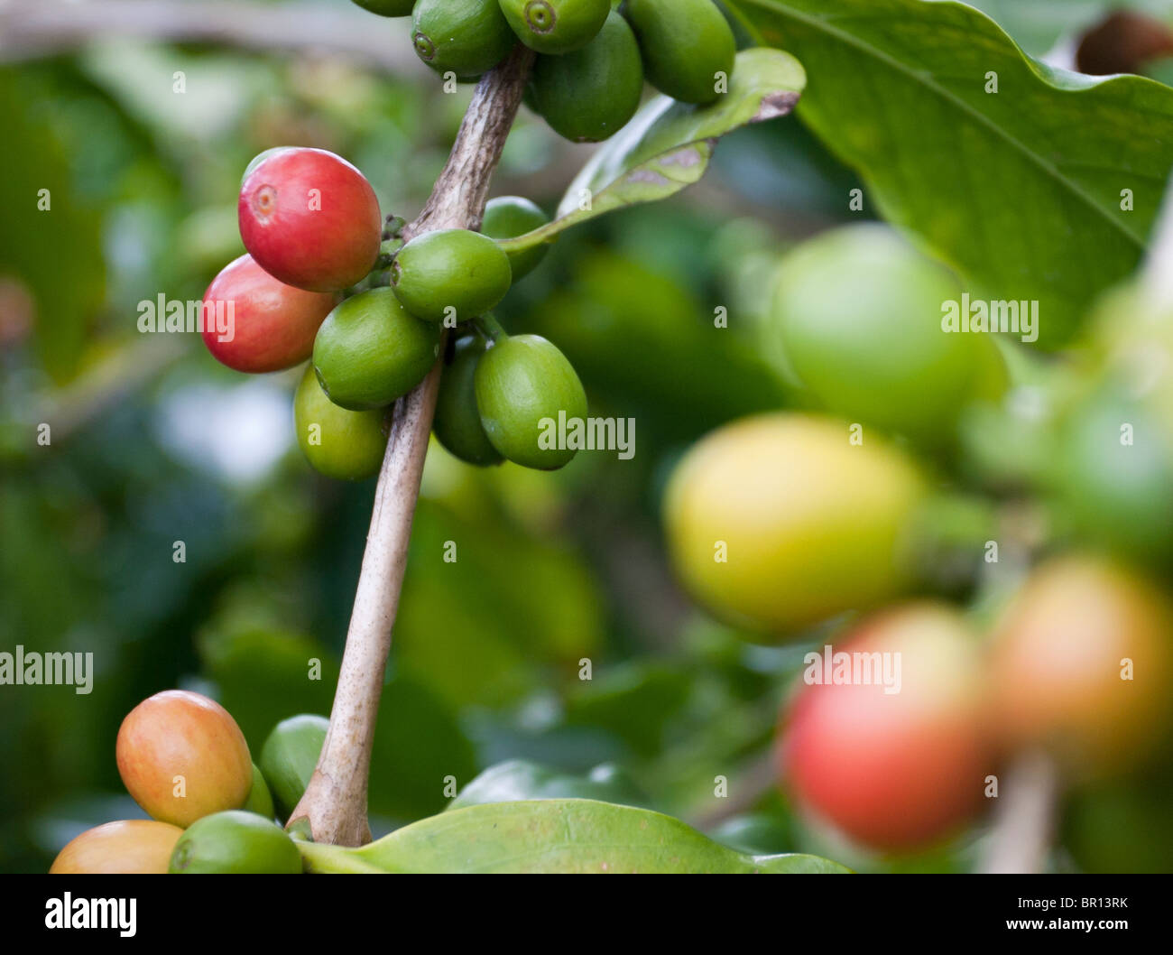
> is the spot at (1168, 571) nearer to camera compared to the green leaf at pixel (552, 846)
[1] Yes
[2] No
1
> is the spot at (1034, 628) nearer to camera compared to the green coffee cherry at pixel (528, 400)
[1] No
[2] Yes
2
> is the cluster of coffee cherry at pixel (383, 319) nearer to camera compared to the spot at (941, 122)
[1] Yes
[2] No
1
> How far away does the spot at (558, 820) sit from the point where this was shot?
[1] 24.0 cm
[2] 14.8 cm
2
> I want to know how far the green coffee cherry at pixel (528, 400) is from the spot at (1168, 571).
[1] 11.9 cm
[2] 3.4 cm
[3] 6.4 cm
3
